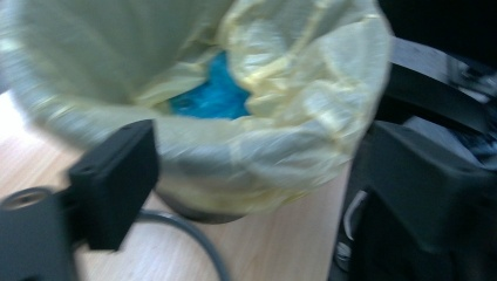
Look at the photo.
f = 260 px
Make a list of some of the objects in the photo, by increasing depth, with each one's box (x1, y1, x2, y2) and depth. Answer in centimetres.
1. trash bin with liner: [0, 0, 392, 221], 17.3 cm
2. blue plastic wrapper: [170, 53, 250, 119], 30.9 cm

